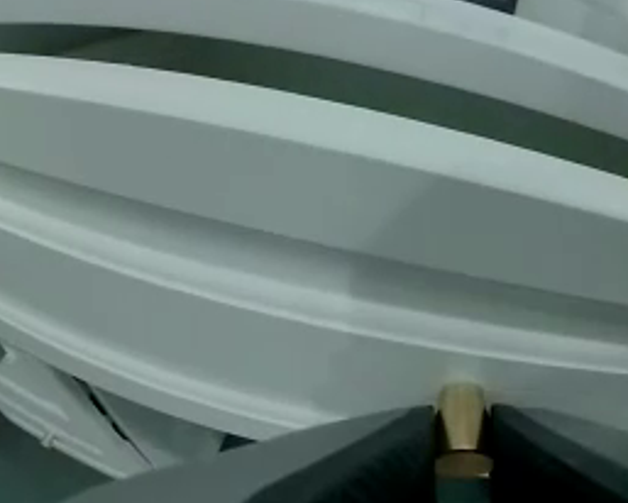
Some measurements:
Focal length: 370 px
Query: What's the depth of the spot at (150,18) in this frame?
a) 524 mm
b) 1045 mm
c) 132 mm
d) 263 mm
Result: c
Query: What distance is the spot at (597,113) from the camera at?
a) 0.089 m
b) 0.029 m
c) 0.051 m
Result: a
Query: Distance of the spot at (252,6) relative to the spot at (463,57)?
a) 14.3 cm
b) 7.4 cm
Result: b
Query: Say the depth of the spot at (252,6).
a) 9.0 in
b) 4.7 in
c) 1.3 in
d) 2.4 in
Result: b
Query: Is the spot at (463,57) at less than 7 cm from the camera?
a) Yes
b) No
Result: b
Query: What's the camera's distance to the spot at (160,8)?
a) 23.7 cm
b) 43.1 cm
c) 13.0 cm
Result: c
